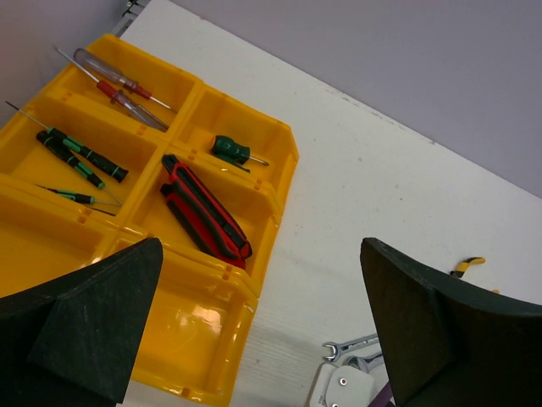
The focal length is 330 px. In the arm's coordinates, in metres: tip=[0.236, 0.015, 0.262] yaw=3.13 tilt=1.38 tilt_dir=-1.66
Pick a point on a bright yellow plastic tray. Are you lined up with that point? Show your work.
Bright yellow plastic tray: pixel (52, 235)
Where the gripper would land if lowered vertically: (177, 326)
Error right in the picture ≈ -0.145 m
Error up in the picture ≈ 0.080 m
Picture right, in the arm's axes = (cos(yaw), sin(yaw)) = (cos(3.13), sin(3.13)) = (-1.000, 0.012)
Picture up, in the arm's axes = (-sin(yaw), cos(yaw)) = (-0.012, -1.000)
Move = error right × picture right + error up × picture up = -0.145 × (-1.000, 0.012) + 0.080 × (-0.012, -1.000) = (0.144, -0.082) m
New position = tip + move = (0.236, 0.015) + (0.144, -0.082) = (0.380, -0.067) m
Length of the move = √(0.144² + (-0.082)²) = 0.166 m
Lined up (within 0.02 m)? 0.166 ≥ 0.02, so no
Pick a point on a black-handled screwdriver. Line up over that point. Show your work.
Black-handled screwdriver: pixel (76, 146)
Where the gripper would land if lowered vertically: (177, 326)
Error right in the picture ≈ -0.147 m
Error up in the picture ≈ 0.189 m
Picture right, in the arm's axes = (cos(yaw), sin(yaw)) = (cos(3.13), sin(3.13)) = (-1.000, 0.012)
Picture up, in the arm's axes = (-sin(yaw), cos(yaw)) = (-0.012, -1.000)
Move = error right × picture right + error up × picture up = -0.147 × (-1.000, 0.012) + 0.189 × (-0.012, -1.000) = (0.145, -0.191) m
New position = tip + move = (0.236, 0.015) + (0.145, -0.191) = (0.381, -0.176) m
Length of the move = √(0.145² + (-0.191)²) = 0.240 m
Lined up before the move (within 0.02 m)? 0.240 ≥ 0.02, so no
